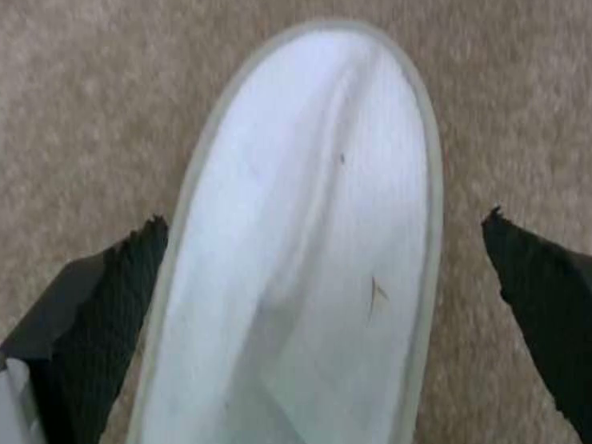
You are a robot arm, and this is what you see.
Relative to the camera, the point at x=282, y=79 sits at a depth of 7.6in.
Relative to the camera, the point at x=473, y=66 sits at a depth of 8.6in.
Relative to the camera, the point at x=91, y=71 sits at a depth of 9.9in.
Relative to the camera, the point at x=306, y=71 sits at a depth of 7.6in.
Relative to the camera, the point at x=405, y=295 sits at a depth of 6.1in.
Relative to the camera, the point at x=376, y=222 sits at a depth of 6.3in.
